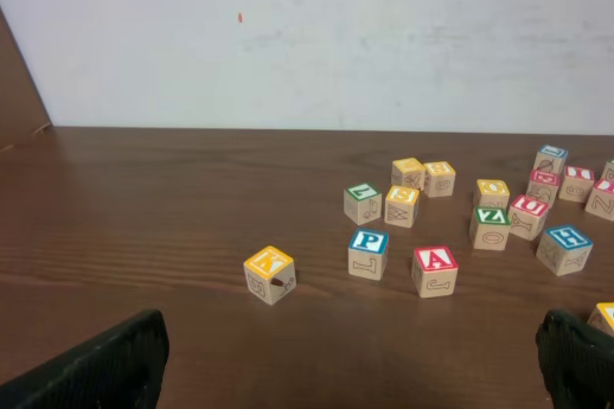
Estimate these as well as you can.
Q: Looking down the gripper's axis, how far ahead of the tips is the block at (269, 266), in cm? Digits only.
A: 18.2
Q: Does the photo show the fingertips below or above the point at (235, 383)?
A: above
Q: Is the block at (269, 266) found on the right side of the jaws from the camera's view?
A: no
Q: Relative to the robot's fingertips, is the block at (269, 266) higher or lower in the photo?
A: higher
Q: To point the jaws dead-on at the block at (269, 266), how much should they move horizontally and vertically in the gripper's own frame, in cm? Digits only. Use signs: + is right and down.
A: -6.4, 11.5
